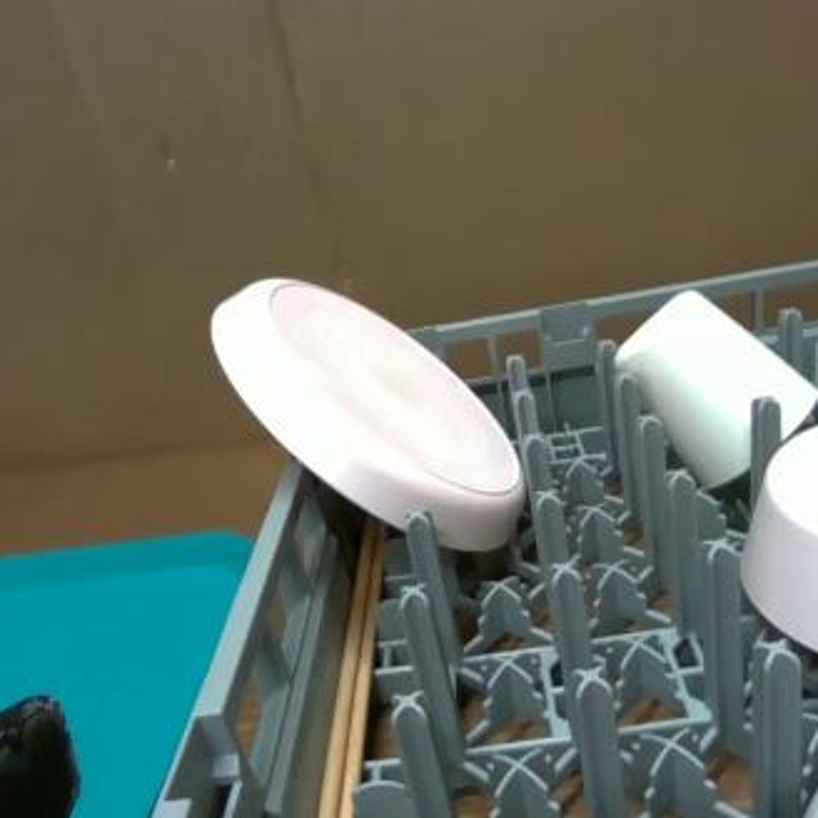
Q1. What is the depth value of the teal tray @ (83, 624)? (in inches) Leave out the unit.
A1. 18.0

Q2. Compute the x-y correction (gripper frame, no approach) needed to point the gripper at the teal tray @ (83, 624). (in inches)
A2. left by 8.4, then down by 8.3

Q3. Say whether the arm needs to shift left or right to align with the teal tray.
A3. left

